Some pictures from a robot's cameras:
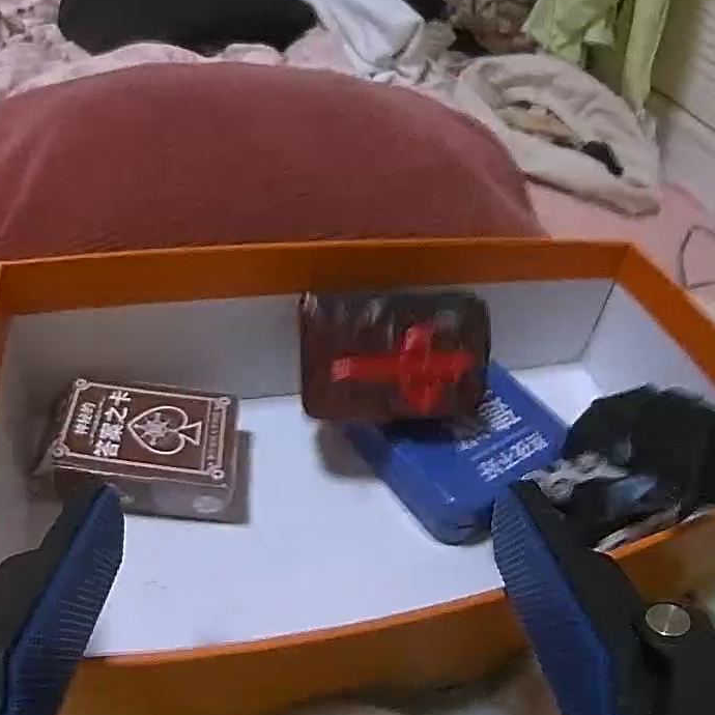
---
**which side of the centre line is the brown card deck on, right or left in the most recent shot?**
left

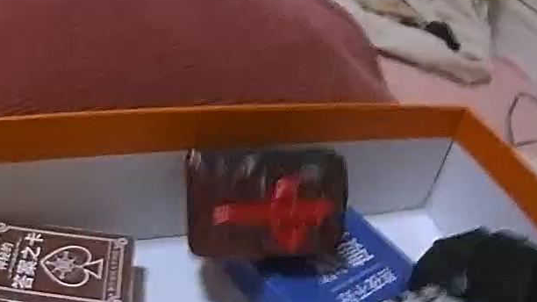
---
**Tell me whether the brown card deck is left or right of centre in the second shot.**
left

